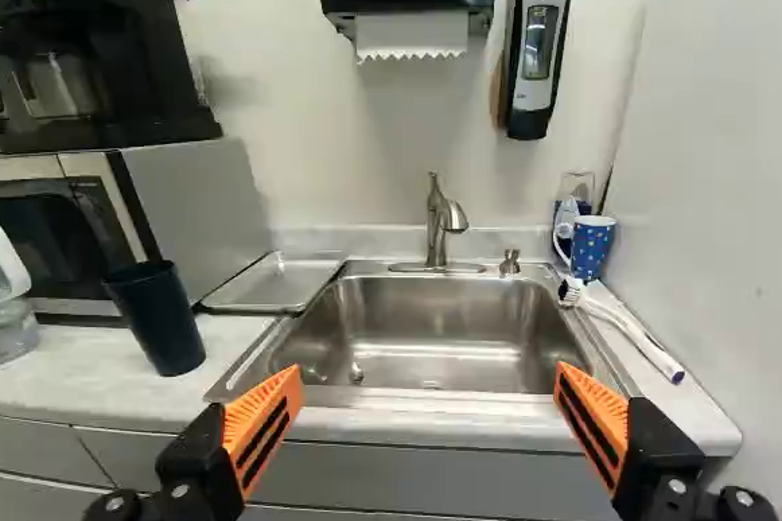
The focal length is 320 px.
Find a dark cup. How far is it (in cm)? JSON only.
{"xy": [148, 294], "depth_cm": 43.9}
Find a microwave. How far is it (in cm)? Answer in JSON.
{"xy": [82, 216], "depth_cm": 51.6}
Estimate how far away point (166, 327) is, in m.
0.470
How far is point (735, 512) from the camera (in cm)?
9.5
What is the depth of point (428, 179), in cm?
86.6
